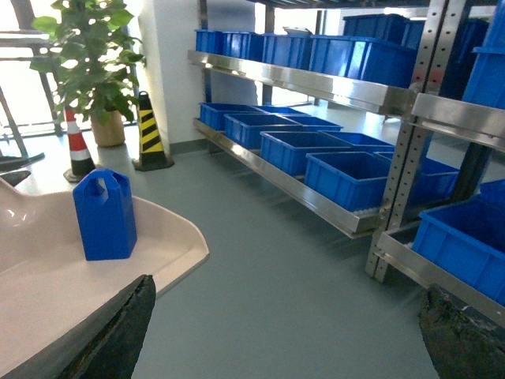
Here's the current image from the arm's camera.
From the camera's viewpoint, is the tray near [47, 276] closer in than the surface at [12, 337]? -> No.
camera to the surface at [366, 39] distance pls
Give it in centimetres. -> Approx. 119.8 cm.
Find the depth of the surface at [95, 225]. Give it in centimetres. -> Approx. 31.2 cm.
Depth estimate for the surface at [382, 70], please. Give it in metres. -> Approx. 1.247 m.
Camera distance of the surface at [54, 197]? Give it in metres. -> Approx. 0.338 m.
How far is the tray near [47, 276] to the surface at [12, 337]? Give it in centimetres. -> Approx. 6.9 cm.
